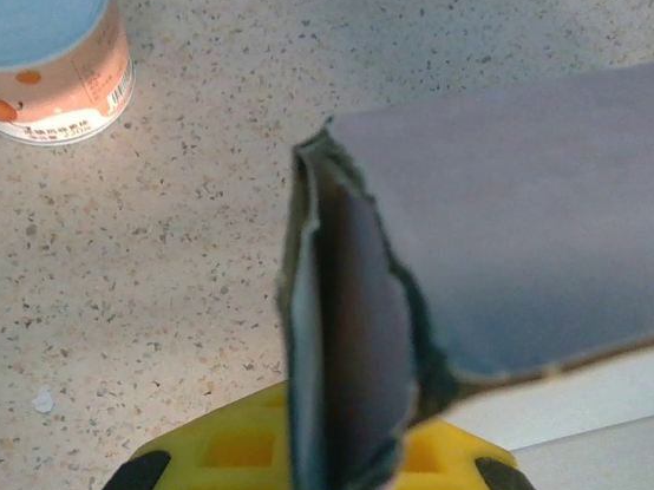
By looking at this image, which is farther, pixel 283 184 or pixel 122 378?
pixel 283 184

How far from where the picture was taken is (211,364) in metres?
0.20

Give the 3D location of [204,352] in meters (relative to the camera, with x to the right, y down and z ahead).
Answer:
(-0.053, 0.046, 0.198)

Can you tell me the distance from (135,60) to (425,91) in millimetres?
153

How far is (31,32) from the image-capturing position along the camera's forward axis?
15.0 cm

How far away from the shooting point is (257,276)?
21.1cm

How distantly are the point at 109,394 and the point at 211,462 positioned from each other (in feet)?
0.47

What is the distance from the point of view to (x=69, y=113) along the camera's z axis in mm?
183

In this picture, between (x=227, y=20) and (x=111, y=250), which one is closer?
(x=111, y=250)

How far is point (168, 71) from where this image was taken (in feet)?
0.73

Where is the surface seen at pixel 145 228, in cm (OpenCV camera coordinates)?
(-8.1, -0.7, 20.4)

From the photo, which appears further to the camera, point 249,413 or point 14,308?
point 14,308

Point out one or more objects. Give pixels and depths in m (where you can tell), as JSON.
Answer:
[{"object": "can", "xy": [33, 51], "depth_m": 0.149}, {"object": "long panel", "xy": [528, 216]}]

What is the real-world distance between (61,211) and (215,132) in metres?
0.08

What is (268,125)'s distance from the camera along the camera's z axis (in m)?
0.23

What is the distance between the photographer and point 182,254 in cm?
20.5

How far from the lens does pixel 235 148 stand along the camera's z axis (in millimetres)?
222

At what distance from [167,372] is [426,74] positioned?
205mm
